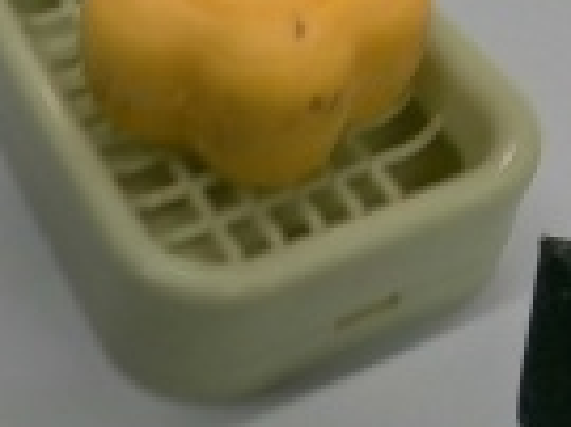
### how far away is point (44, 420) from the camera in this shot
0.161 m.

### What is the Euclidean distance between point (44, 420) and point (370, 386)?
0.061 m.

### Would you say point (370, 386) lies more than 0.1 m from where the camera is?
Yes.

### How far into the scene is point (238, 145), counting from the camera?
0.163 m.

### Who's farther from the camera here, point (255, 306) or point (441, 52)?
Point (441, 52).

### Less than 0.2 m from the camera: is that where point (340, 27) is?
Yes.

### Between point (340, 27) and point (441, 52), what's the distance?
0.034 m.

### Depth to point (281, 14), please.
0.158 m.

